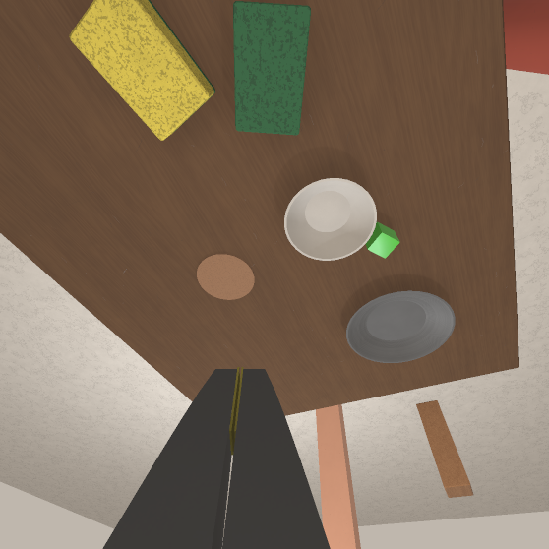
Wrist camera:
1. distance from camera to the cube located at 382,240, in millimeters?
407 mm
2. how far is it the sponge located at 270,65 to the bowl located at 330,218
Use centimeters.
19.3 cm
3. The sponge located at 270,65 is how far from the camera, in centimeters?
29.5 cm
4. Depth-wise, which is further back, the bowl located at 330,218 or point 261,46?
the bowl located at 330,218
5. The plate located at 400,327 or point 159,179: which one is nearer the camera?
point 159,179
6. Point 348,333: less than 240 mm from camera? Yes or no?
no
